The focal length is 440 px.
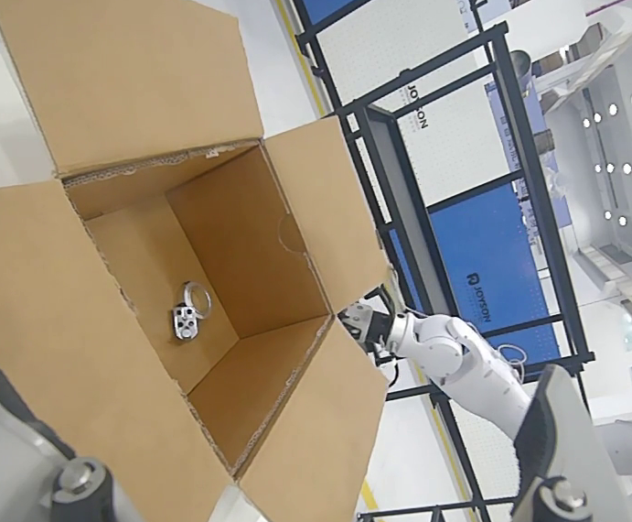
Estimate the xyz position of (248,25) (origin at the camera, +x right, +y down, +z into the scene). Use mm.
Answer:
(-378, -1310, 2749)

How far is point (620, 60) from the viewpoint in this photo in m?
5.51

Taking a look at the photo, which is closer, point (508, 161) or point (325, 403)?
point (325, 403)

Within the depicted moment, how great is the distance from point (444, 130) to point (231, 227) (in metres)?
2.81

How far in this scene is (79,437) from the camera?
0.20m

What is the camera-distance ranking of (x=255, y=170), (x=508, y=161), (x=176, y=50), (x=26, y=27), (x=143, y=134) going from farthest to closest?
(x=508, y=161) → (x=255, y=170) → (x=176, y=50) → (x=143, y=134) → (x=26, y=27)

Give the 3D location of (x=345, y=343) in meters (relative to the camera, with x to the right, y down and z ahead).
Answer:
(0.037, 0.104, 0.551)

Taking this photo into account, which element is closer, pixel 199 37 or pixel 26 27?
pixel 26 27

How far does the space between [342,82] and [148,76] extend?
3.16 meters

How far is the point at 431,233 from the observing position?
4.747 ft

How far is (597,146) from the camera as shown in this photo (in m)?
5.79

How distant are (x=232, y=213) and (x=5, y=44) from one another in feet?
1.11

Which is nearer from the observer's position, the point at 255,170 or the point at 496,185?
the point at 255,170

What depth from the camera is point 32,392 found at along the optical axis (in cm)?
18.7

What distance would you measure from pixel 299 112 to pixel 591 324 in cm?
443.1

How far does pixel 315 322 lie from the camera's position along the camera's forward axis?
1.856 feet

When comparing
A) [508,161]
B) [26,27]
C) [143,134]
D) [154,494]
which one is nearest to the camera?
[154,494]

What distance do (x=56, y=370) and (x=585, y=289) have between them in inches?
251.54

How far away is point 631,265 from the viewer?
5.54m

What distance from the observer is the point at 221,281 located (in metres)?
0.61

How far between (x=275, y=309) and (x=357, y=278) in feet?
0.39

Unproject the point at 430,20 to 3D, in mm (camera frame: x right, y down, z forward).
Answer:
(724, -1500, 3041)

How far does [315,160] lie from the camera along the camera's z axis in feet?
1.91
